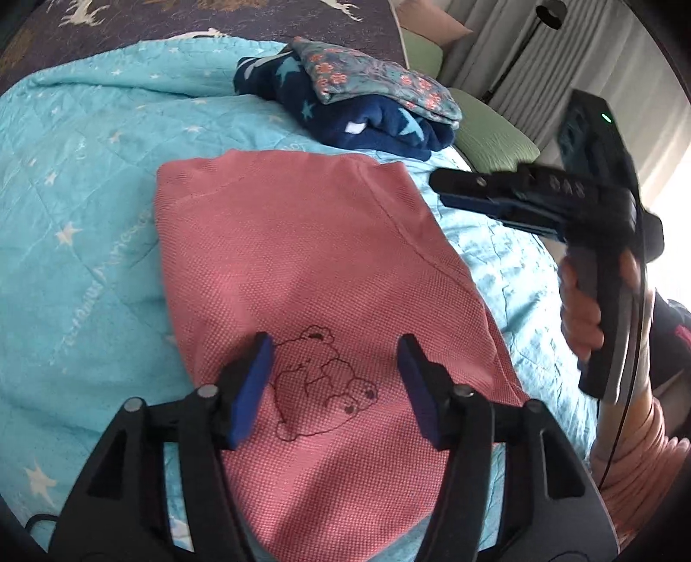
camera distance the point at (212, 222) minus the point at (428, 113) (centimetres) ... -15.4
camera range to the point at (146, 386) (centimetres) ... 9.6
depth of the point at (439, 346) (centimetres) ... 12.9
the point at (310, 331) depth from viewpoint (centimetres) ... 11.4
